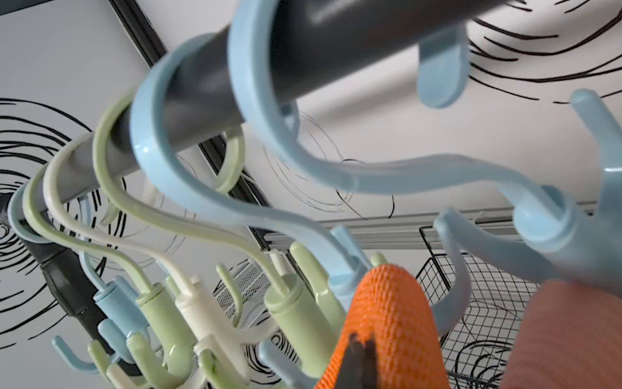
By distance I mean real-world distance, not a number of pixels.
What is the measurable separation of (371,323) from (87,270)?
28.0cm

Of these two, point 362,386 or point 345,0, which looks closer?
point 345,0

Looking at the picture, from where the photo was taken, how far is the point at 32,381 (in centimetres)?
70.3

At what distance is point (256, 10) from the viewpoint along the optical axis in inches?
2.42

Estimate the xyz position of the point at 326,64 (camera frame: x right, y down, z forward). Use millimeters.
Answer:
(3, -19, 64)

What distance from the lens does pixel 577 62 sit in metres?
0.322

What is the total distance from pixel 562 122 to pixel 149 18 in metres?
0.689

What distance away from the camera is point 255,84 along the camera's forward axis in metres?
0.065

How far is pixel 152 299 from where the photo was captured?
0.860ft

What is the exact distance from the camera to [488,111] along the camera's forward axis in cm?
41.1

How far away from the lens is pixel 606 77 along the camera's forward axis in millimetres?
312

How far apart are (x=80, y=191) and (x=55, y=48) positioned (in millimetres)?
643

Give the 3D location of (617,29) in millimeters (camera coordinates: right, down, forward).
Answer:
(245, -121, 286)

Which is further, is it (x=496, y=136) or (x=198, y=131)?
(x=496, y=136)

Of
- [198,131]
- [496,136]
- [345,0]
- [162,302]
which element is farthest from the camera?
[496,136]

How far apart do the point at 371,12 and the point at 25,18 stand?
0.815 metres

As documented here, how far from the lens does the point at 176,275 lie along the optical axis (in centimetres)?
21.7

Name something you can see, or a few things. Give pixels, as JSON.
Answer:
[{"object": "blue hook", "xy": [587, 228]}]
